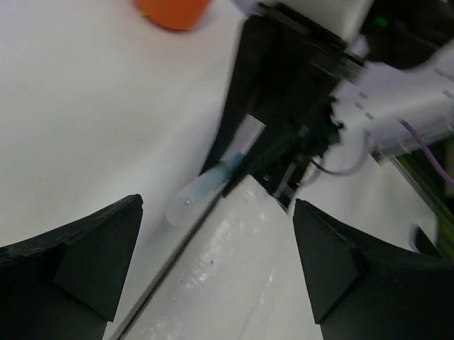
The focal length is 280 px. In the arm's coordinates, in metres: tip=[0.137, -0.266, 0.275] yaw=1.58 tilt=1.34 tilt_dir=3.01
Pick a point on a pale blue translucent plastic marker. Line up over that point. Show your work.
Pale blue translucent plastic marker: pixel (191, 201)
Going straight down, the gripper lands at: (117, 256)
Gap right in the image ≈ 0.002 m
Gap up in the image ≈ 0.012 m
Image right, in the arm's axes = (cos(yaw), sin(yaw)) = (cos(1.58), sin(1.58)) = (-0.009, 1.000)
Image up, in the arm's axes = (-sin(yaw), cos(yaw)) = (-1.000, -0.009)
Move = gap right × image right + gap up × image up = 0.002 × (-0.009, 1.000) + 0.012 × (-1.000, -0.009) = (-0.012, 0.002) m
Goal = tip + move = (0.137, -0.266) + (-0.012, 0.002) = (0.125, -0.264) m
Length of the move = √((-0.012)² + 0.002²) = 0.012 m
Lined up already (within 0.02 m)? 0.012 < 0.02, so yes
